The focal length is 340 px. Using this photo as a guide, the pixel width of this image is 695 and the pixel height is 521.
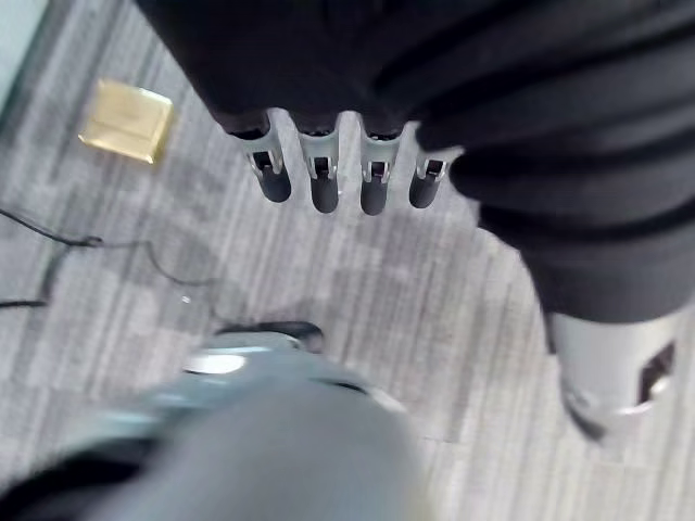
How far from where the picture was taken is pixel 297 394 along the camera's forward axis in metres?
0.21

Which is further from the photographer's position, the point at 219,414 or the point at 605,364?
the point at 219,414

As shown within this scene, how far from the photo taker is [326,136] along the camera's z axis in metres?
0.13

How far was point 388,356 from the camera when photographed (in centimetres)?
57.7

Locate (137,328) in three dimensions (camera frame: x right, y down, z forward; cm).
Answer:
(-32.1, 7.0, 50.1)

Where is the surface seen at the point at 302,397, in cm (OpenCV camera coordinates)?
(-3.3, 7.3, 21.2)

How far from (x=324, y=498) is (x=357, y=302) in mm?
424

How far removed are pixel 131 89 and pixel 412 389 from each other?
64.2 centimetres

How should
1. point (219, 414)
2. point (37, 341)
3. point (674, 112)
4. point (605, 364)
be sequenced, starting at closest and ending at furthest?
1. point (674, 112)
2. point (605, 364)
3. point (219, 414)
4. point (37, 341)

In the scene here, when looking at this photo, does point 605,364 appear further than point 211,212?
No

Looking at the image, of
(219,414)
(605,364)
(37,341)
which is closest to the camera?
(605,364)

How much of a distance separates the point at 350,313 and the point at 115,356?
0.35 m

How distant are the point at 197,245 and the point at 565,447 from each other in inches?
30.00

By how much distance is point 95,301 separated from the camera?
1.607 feet

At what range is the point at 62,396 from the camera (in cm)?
48.2

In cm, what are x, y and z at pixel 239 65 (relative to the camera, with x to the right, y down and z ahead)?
(-2.4, -4.5, 7.1)

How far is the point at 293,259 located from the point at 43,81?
1.432 feet

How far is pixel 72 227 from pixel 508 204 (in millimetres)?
609

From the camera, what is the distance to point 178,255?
51.4cm

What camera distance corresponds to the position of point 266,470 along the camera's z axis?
0.15 meters

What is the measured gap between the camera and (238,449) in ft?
0.51

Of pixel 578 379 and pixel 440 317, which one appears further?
pixel 440 317

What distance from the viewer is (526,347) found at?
0.64 meters
